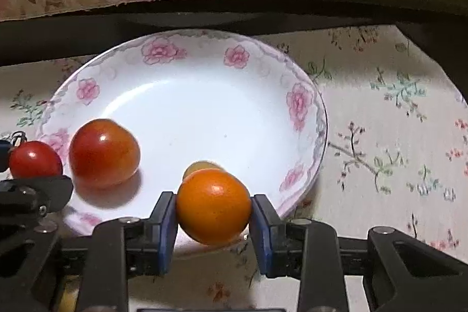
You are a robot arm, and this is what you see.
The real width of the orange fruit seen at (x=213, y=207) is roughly 2.8cm.
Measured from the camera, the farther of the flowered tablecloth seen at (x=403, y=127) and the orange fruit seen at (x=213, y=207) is the flowered tablecloth.
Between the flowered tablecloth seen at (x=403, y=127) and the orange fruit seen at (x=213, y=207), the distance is 18.5cm.
